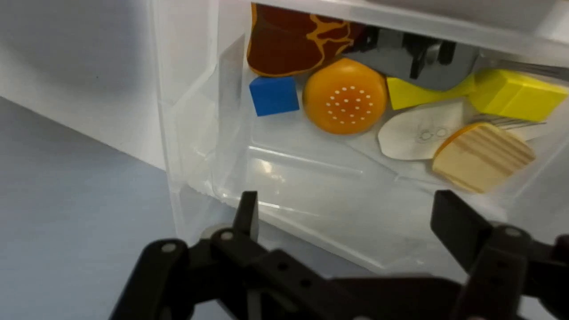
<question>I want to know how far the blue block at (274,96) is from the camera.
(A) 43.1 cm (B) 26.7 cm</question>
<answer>(B)</answer>
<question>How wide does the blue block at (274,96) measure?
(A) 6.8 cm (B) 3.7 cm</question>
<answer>(B)</answer>
